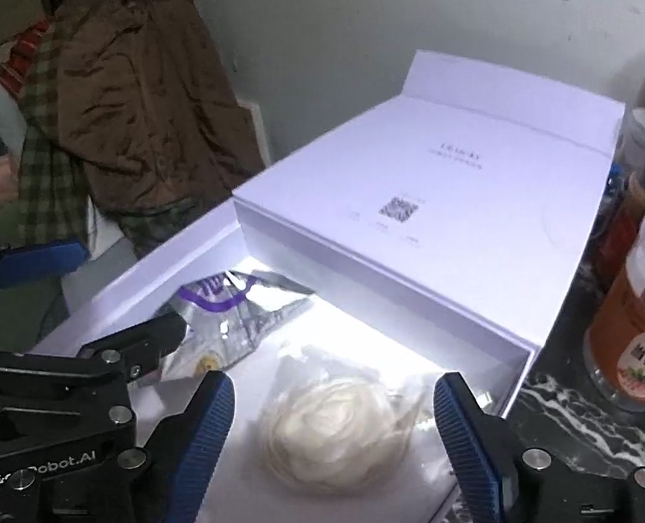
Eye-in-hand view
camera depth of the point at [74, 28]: 517 mm
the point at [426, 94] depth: 372 mm
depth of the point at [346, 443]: 179 mm
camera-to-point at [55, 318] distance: 897 mm
